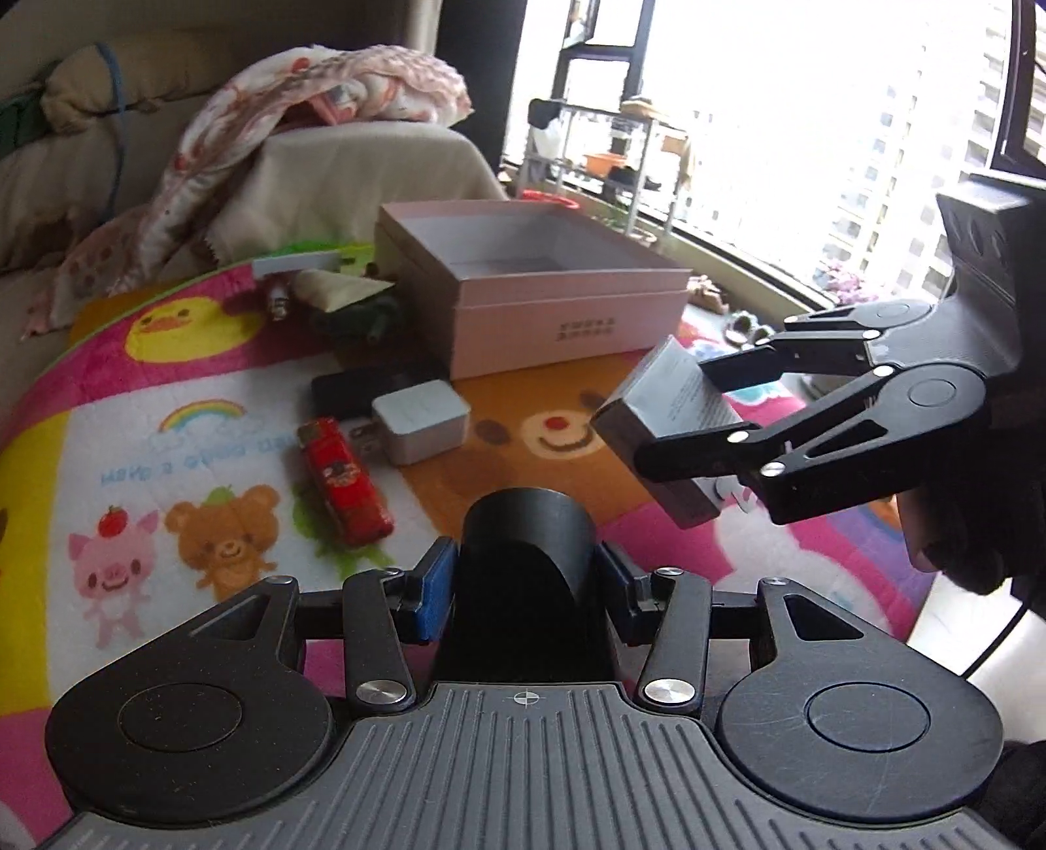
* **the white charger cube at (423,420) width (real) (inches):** 2
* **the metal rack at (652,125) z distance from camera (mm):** 1758
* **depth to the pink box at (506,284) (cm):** 28
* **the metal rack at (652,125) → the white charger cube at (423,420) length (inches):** 83
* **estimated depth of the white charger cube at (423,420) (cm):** 24
